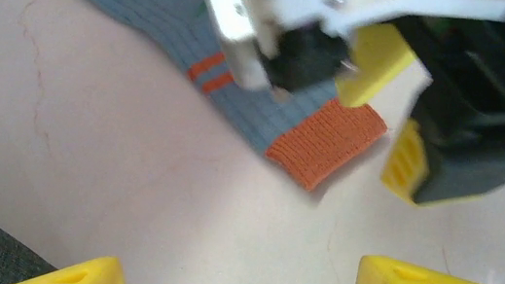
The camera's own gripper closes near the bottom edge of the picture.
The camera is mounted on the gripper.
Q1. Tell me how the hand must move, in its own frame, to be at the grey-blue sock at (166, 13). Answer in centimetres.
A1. 6.1 cm to the left / 2.5 cm up / 26.7 cm forward

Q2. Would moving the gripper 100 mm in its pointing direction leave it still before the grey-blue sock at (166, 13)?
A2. yes

